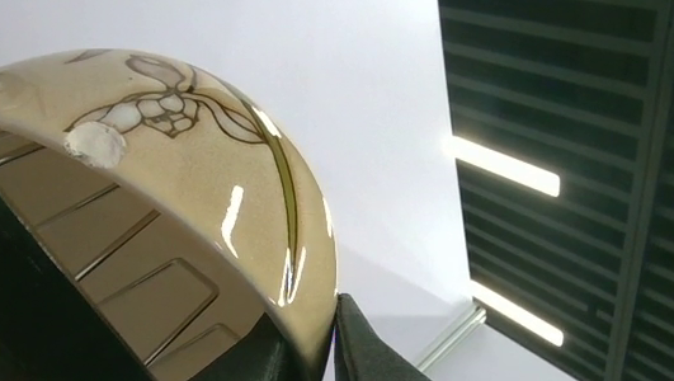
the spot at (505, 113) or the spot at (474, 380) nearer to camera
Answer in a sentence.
The spot at (474, 380) is nearer.

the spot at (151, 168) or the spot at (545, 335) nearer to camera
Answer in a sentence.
The spot at (151, 168) is nearer.

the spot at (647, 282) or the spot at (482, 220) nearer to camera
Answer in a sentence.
The spot at (647, 282) is nearer.

